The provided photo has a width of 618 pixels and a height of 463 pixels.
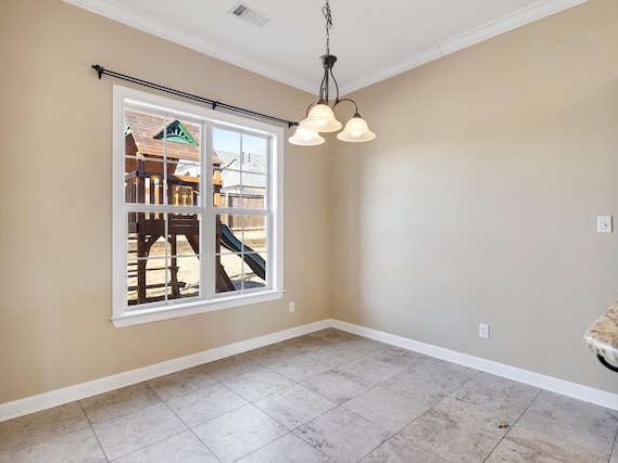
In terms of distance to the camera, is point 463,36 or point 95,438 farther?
point 463,36

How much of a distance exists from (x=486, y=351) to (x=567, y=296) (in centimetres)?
80

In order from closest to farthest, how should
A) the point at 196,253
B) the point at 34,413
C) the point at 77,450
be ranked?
1. the point at 77,450
2. the point at 34,413
3. the point at 196,253

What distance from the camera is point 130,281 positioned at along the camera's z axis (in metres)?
2.82

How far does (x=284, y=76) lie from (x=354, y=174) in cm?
135

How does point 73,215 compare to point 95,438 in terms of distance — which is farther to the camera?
point 73,215

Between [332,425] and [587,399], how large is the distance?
73.6 inches

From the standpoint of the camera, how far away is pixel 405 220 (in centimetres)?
355

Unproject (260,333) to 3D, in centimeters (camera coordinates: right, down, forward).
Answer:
(-52, 109, 359)

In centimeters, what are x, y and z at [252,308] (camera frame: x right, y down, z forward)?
(-59, 81, 353)

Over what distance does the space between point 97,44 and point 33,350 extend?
2264 mm

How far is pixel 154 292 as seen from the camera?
2954mm

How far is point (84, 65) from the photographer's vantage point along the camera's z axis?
2.48 meters

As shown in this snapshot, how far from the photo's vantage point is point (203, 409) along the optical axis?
7.67 feet

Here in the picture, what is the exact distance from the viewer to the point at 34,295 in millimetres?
2285

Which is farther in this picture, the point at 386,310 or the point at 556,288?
the point at 386,310

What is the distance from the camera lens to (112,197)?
103 inches

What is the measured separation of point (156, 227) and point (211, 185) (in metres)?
0.64

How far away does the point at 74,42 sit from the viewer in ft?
8.01

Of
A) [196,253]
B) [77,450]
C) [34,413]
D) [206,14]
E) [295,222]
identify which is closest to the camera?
[77,450]

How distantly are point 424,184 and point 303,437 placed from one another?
8.15ft

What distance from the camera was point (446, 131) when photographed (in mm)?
3239

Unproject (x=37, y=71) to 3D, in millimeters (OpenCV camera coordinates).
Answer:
(-1868, -1105, 2299)
